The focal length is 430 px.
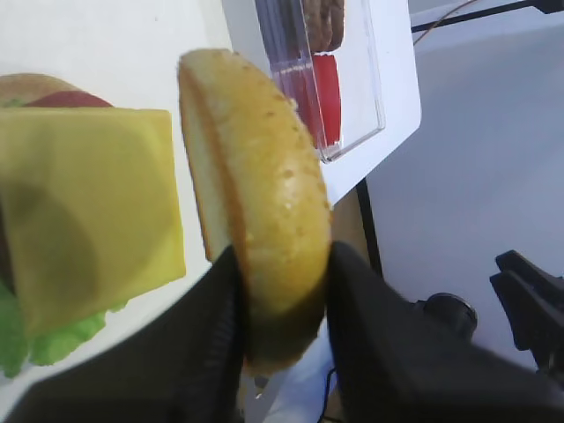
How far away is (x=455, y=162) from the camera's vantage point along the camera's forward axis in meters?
2.081

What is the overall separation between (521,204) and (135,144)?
2135 millimetres

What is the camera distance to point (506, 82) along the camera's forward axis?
5.890 ft

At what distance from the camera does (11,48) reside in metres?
0.207

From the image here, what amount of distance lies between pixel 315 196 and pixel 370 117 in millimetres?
391

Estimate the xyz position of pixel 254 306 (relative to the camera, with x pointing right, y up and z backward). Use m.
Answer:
(-0.007, -0.026, -0.098)

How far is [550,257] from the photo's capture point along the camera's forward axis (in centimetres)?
203.2

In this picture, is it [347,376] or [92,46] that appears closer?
[347,376]

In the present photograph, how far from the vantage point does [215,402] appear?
0.066m

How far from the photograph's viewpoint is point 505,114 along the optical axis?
1854 mm

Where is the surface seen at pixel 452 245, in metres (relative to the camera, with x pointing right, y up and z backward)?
(0.900, -0.287, -2.304)

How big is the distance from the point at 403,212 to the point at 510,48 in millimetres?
977

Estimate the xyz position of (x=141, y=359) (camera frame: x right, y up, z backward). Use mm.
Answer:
(-20, -24, -63)

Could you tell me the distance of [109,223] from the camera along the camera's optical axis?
196mm

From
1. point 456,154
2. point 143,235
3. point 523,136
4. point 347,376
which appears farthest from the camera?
point 456,154

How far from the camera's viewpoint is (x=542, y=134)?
1809 millimetres

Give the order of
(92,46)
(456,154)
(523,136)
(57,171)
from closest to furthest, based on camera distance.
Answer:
1. (57,171)
2. (92,46)
3. (523,136)
4. (456,154)

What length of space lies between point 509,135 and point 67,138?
2025mm

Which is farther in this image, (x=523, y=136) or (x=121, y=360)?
(x=523, y=136)

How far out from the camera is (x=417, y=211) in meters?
2.330

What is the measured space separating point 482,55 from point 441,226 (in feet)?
2.931

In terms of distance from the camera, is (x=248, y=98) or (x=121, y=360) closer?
(x=121, y=360)

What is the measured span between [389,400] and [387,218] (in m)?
2.472
